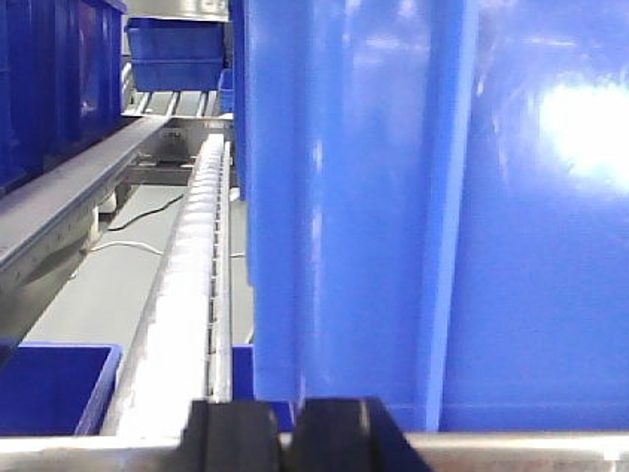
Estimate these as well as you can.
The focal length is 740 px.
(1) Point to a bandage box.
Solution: not found
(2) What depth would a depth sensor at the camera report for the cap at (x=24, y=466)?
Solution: no cap in this image
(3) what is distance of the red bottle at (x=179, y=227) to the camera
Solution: no red bottle visible
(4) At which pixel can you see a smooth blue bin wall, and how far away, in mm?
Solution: (x=506, y=167), 181 millimetres
